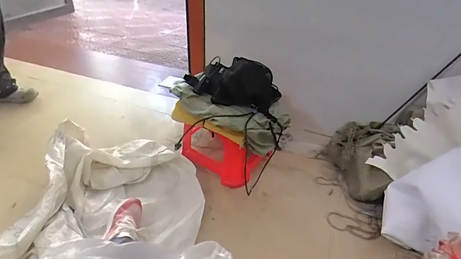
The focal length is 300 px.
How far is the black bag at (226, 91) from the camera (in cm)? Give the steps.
Endpoints: (185, 74), (278, 100)
Physical size ≈ 33.5 cm
Size in pixels = √((278 − 185)² + (100 − 74)²) = 97 px
Distance = focal length × physical size ÷ size in pixels = 300 × 33.5 ÷ 97 = 103.6 cm
